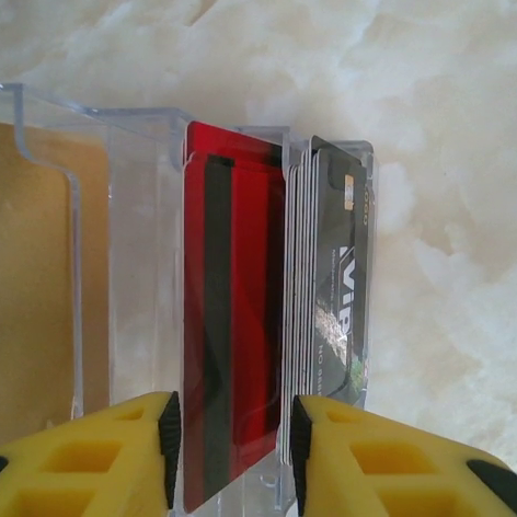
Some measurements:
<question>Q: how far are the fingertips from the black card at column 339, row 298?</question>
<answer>Around 0.055 m.</answer>
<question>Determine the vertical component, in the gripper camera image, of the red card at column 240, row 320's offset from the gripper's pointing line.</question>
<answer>Up by 0.007 m.</answer>
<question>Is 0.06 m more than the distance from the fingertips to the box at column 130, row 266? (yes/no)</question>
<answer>No.</answer>
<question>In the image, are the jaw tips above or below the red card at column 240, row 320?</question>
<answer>Below.</answer>
